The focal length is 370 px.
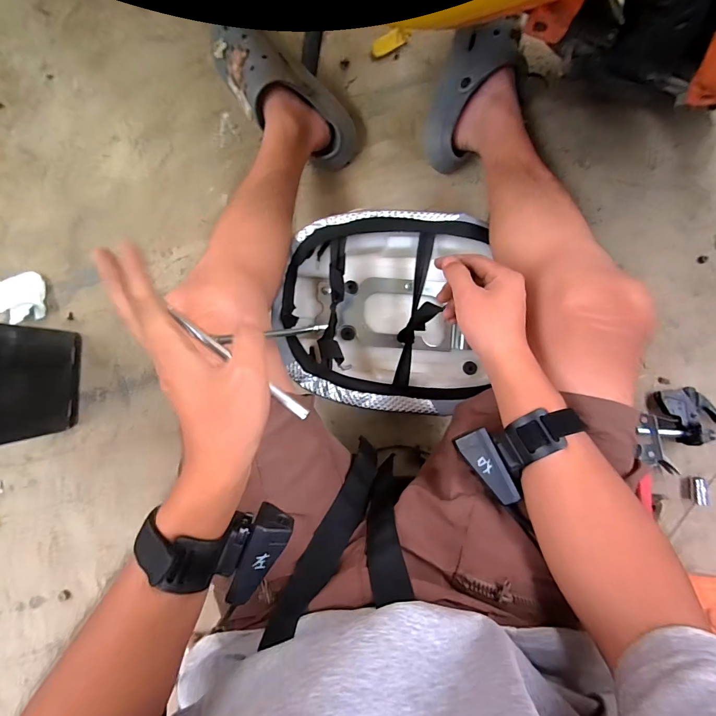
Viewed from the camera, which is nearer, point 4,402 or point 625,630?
point 625,630

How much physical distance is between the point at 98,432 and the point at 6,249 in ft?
1.28

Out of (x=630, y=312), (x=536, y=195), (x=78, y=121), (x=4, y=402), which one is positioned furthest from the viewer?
(x=78, y=121)

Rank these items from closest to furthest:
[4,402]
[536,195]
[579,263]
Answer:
[579,263] < [536,195] < [4,402]

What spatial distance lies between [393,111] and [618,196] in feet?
1.31

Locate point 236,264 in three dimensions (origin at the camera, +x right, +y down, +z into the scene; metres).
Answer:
(-0.141, -0.109, 0.428)

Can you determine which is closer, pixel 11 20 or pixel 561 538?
pixel 561 538

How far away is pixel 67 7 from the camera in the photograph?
695 millimetres

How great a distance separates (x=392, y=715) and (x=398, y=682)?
0.01 m

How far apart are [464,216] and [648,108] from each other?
0.39 m

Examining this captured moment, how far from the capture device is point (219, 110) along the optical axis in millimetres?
670

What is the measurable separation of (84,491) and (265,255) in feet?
1.99

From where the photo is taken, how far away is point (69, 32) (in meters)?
0.70

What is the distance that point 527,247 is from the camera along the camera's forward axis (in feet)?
1.37

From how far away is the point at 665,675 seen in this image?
0.21 meters

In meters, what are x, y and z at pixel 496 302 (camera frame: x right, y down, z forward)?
(0.125, -0.050, 0.330)

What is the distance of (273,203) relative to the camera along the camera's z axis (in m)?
0.49

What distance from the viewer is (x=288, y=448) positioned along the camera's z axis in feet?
1.24

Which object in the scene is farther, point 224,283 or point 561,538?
point 224,283

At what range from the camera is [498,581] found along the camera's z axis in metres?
0.31

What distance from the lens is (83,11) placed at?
2.270 feet

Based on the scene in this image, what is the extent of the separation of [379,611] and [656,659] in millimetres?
169

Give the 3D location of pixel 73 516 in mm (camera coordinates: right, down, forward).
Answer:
(-545, 304, 705)
